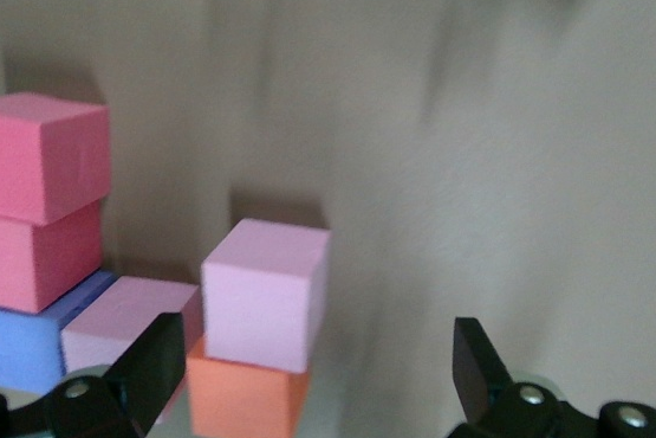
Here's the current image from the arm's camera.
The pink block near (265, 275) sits 24.3cm from the camera.
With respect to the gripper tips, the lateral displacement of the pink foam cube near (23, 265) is 18.2cm to the left.
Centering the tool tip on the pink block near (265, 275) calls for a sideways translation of 3.4cm to the left.
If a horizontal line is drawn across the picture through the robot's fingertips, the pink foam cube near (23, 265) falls above it.
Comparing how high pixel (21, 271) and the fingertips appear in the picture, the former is higher.
